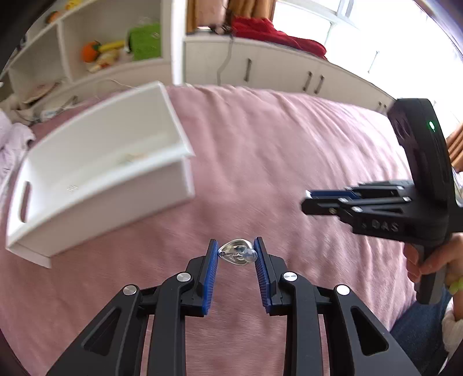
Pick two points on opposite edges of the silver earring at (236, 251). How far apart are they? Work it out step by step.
Actual span ≈ 1.8 cm
Edges: (234, 239), (240, 265)
Span in pixels = √((240 − 234)² + (265 − 239)²) = 27 px
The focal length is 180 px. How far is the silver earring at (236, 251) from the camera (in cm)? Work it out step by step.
Depth = focal length × actual span / span in pixels = 180 × 1.8 / 27 = 12.0 cm
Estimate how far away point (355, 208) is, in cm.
11.2
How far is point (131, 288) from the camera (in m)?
0.062
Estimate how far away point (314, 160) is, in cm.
28.9
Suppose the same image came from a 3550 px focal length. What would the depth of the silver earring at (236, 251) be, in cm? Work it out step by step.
Depth = focal length × actual span / span in pixels = 3550 × 1.8 / 27 = 236.7 cm
